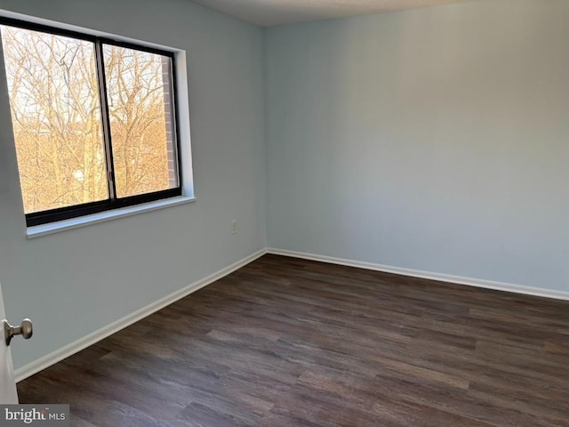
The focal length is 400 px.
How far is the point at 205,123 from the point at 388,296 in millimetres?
2181

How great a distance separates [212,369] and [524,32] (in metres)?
3.38

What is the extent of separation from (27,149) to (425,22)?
3.20m

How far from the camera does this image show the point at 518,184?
3.35m

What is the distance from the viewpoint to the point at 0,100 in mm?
2088

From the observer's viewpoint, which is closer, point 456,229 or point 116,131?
point 116,131

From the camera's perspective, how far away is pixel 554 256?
333cm

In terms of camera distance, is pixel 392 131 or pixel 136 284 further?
pixel 392 131

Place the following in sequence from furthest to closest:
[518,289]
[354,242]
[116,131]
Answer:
[354,242] → [518,289] → [116,131]

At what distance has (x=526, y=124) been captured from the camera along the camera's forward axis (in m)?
3.25

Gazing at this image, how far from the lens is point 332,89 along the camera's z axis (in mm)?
3934

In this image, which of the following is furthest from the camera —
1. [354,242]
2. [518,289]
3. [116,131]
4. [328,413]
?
[354,242]

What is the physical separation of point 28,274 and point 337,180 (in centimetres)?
278

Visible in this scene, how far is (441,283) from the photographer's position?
3.70 meters

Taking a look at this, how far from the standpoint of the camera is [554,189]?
3.25 metres

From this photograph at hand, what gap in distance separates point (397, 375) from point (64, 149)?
246 cm

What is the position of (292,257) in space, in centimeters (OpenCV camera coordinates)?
(8, 49, 446)

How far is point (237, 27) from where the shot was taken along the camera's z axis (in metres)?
3.79

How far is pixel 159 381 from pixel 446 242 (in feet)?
8.91

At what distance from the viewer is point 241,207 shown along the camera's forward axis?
413 cm

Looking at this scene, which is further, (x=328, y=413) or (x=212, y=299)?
(x=212, y=299)

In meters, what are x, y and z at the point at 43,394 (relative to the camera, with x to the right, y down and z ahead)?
(-1.30, 0.97, 2.15)

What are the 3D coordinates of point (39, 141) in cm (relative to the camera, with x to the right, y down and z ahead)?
(-147, -43, 240)
